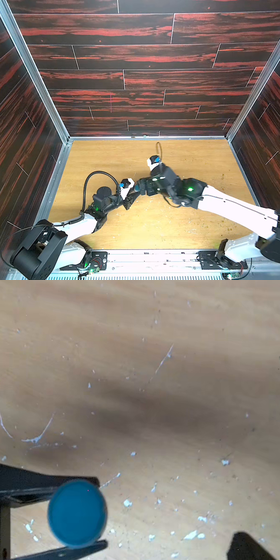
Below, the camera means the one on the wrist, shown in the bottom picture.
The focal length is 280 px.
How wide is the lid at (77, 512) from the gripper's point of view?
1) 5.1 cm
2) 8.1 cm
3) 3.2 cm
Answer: 3
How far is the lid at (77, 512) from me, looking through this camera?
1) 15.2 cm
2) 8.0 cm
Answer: 1
